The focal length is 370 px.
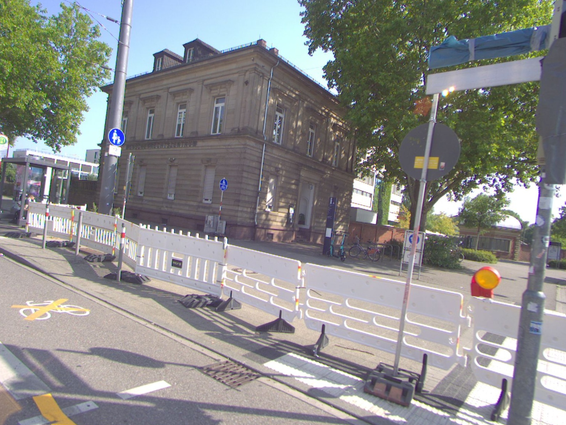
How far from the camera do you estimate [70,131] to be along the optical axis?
34.2 m

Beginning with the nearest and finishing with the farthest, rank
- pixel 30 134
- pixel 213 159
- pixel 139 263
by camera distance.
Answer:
pixel 139 263 → pixel 213 159 → pixel 30 134

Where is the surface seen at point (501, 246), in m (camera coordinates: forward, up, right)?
(44.53, -3.89, 25.42)

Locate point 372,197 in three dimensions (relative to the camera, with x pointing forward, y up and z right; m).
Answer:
(68.23, 2.62, 16.30)

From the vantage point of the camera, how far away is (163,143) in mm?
23499

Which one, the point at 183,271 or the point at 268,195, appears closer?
the point at 183,271

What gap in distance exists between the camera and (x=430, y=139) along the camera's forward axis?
3.96 meters

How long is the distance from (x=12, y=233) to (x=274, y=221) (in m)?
13.2

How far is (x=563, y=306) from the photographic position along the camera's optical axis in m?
13.2

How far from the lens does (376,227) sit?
33938 mm

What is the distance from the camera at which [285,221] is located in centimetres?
2265

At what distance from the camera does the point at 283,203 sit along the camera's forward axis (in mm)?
22327

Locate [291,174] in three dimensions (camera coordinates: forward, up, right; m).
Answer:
(22.71, 2.27, 0.49)

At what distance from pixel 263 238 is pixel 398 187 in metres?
19.1

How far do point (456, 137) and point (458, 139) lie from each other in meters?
0.04

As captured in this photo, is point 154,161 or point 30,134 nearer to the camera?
point 154,161

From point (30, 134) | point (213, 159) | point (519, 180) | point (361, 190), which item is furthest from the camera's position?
point (361, 190)

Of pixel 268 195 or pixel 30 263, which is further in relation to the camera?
pixel 268 195

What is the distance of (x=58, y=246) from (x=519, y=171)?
2693 centimetres

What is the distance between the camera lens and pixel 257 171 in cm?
2009

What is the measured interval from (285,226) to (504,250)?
31.5 metres

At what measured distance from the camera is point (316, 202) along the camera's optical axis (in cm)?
2520

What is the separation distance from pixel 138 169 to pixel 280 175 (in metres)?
10.7
